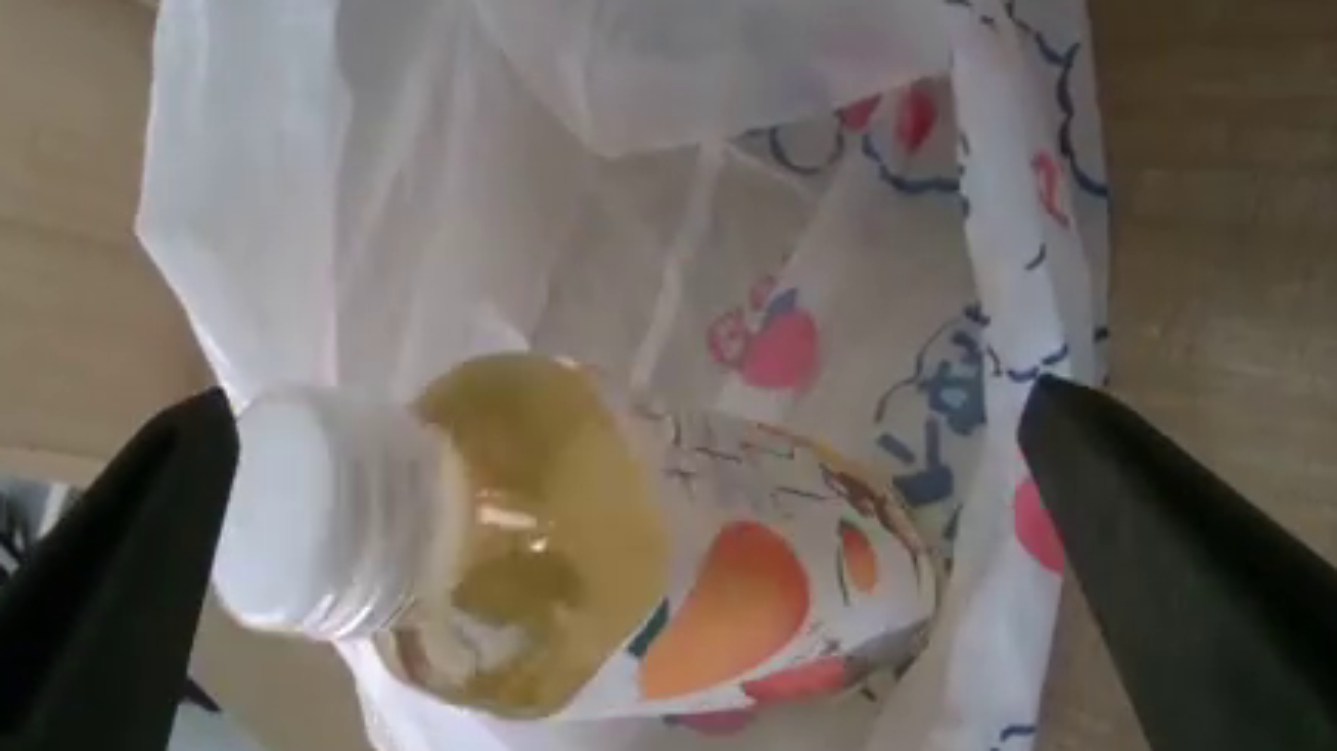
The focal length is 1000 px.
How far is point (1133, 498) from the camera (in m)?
0.098
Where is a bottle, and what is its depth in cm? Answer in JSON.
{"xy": [599, 553], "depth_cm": 16.5}
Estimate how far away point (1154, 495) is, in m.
0.096
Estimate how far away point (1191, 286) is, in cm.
22.8
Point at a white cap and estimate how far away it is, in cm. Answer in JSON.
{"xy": [341, 473], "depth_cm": 14.5}
